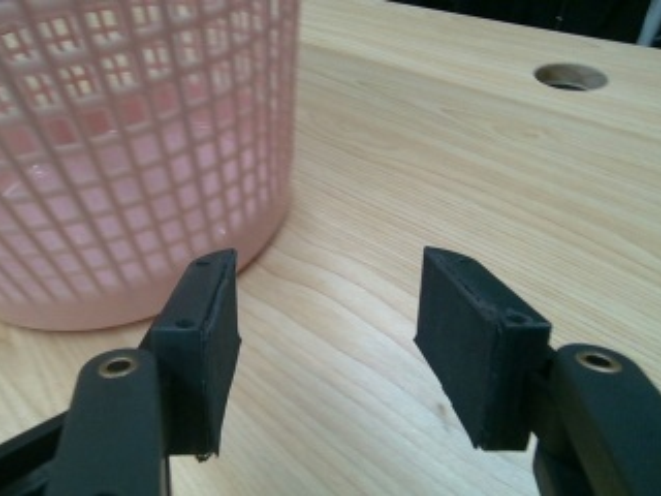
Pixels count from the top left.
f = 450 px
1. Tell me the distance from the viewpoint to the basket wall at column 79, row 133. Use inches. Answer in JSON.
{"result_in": 4.8}
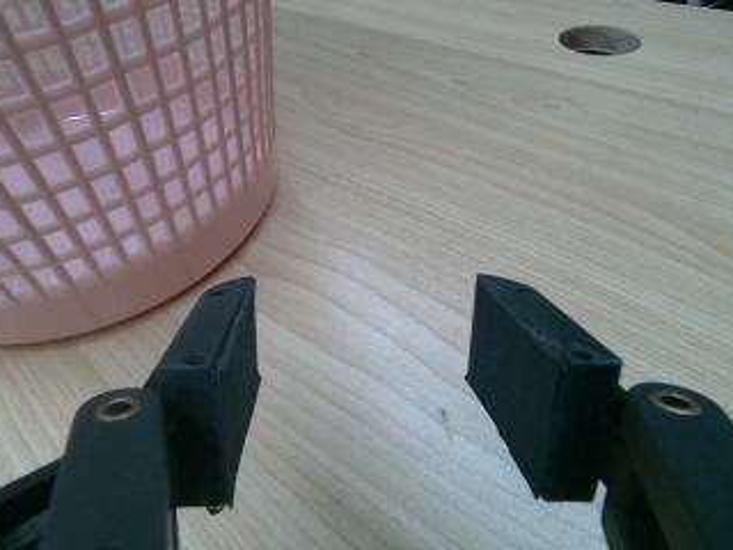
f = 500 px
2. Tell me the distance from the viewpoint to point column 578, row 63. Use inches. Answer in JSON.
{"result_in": 12.6}
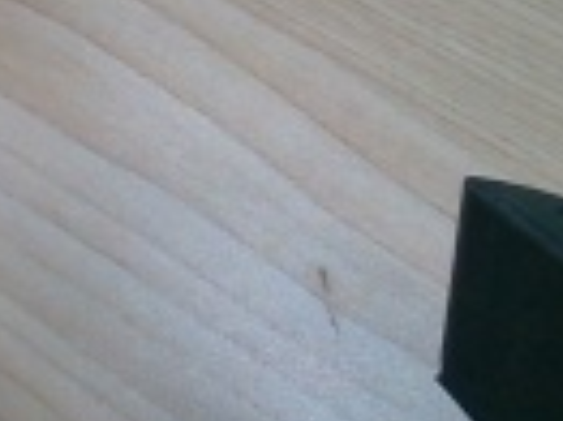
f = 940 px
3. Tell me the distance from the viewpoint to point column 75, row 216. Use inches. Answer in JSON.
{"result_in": 5.7}
